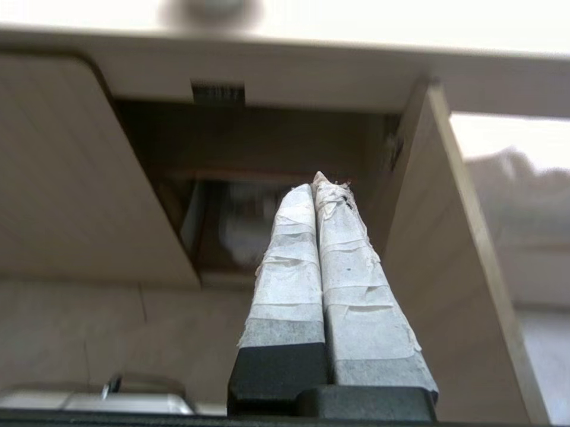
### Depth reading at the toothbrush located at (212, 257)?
No toothbrush in view, so I can't say.

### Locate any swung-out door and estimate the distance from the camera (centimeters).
(448, 249), 37.6 centimeters

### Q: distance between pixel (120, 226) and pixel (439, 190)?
A string stretched from pixel (120, 226) to pixel (439, 190) would measure 66.3 centimeters.

